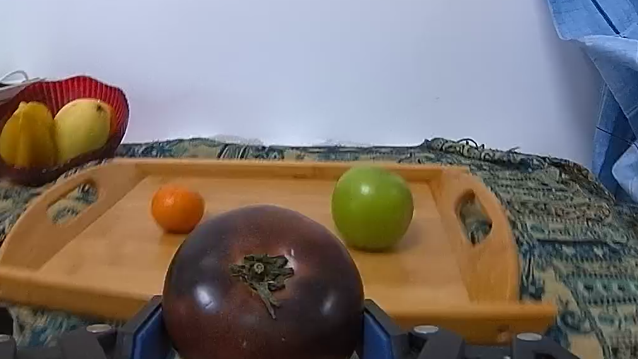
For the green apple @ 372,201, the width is 58 mm.
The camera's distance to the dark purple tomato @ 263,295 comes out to 116 mm.
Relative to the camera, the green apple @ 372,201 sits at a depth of 312 mm.
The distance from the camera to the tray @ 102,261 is 331 mm.
